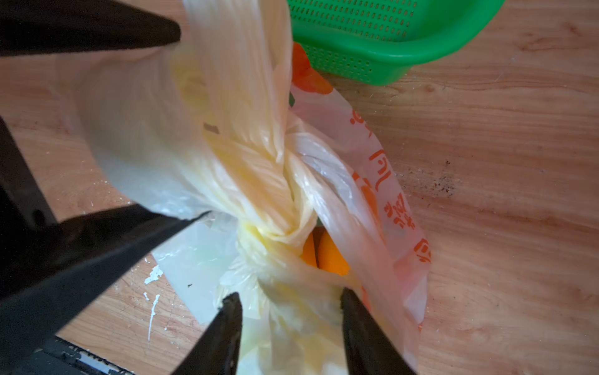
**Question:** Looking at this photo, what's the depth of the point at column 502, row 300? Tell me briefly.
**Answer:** Looks like 7.6 in.

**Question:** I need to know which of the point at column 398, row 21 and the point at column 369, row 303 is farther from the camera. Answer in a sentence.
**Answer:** It's the point at column 398, row 21.

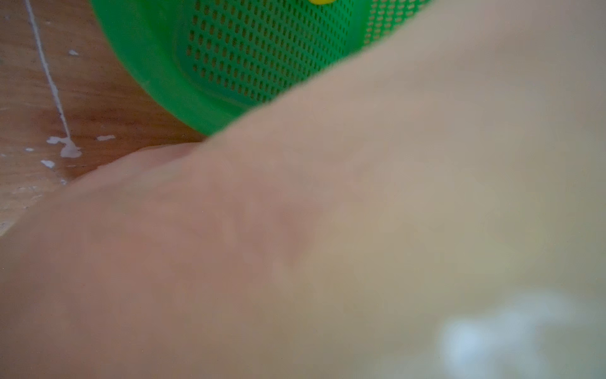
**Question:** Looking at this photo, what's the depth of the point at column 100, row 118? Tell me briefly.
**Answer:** Looks like 6.1 in.

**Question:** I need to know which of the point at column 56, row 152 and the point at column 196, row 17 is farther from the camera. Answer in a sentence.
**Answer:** It's the point at column 196, row 17.

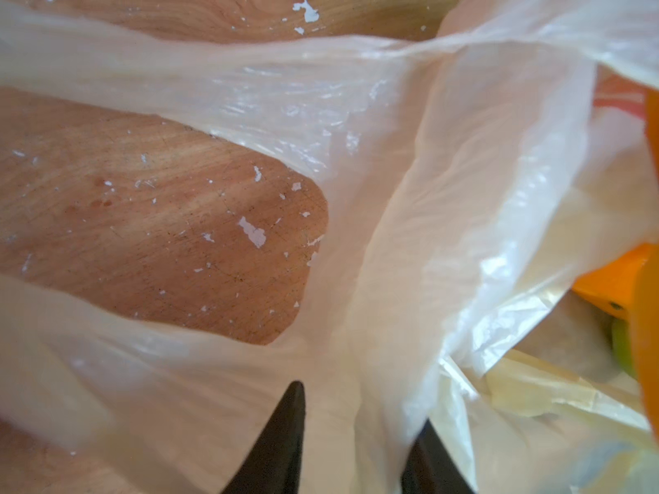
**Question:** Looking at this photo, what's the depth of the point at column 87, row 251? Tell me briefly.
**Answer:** Looks like 6.1 in.

